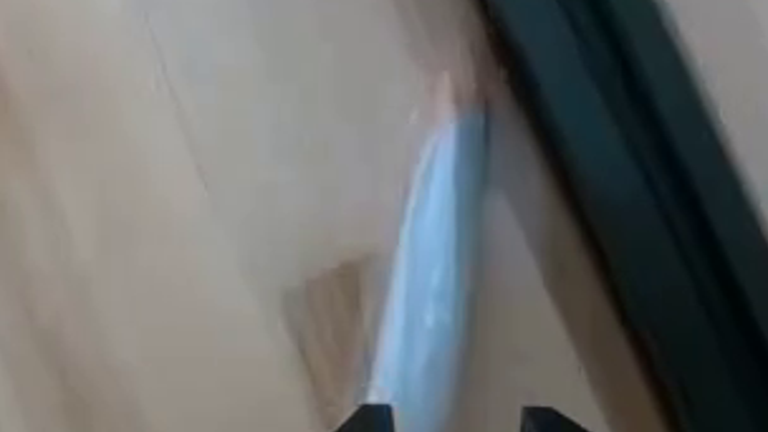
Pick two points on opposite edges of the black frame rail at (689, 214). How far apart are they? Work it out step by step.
Physical size ≈ 2.1 cm
Opposite edges: (599, 257), (741, 191)
Size in the image = √((741 − 599)² + (257 − 191)²) = 157 px
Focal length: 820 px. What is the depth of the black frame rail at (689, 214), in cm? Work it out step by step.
Distance from the camera = focal length × physical size / size in the image = 820 × 2.1 / 157 = 11.0 cm
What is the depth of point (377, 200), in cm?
13.3
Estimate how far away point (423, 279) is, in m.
0.126
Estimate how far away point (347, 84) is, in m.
0.134
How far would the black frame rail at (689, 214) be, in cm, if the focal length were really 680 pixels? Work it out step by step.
Distance from the camera = focal length × physical size / size in the image = 680 × 2.1 / 157 = 9.1 cm
